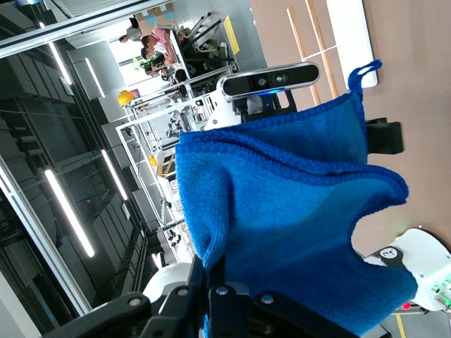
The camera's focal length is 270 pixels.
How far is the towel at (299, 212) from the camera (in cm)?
16.2
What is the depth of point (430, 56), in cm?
47.3
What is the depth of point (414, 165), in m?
0.597
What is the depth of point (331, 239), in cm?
17.7
